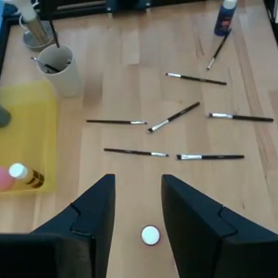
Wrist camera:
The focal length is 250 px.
Determine the physical width of the small white-capped bottle at (150, 235). (in m) Return JSON.
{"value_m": 0.030}
